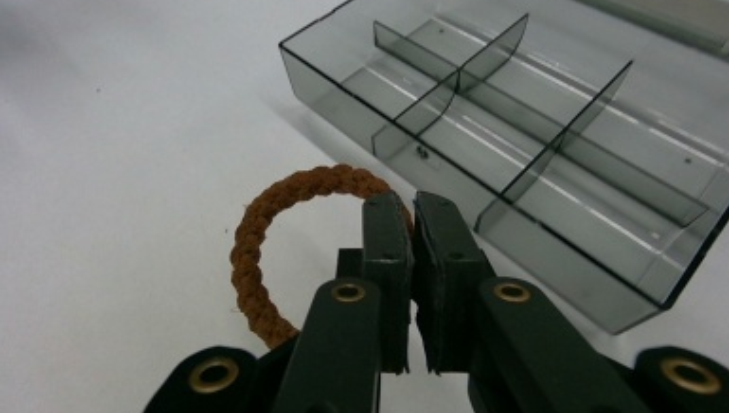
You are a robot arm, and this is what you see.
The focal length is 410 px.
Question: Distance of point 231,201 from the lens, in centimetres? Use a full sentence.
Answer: The distance from the camera to point 231,201 is 20.1 cm.

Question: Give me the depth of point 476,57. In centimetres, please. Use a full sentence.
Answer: The distance from the camera to point 476,57 is 20.5 cm.

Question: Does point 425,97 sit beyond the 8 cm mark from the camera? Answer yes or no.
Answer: yes

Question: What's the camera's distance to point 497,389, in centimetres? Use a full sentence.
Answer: Along the camera's viewing axis, point 497,389 is 6.6 cm out.

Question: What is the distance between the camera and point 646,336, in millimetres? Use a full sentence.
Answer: The depth of point 646,336 is 152 mm.

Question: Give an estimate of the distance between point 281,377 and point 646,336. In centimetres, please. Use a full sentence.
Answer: A straight line from point 281,377 to point 646,336 would be 14.9 cm long.

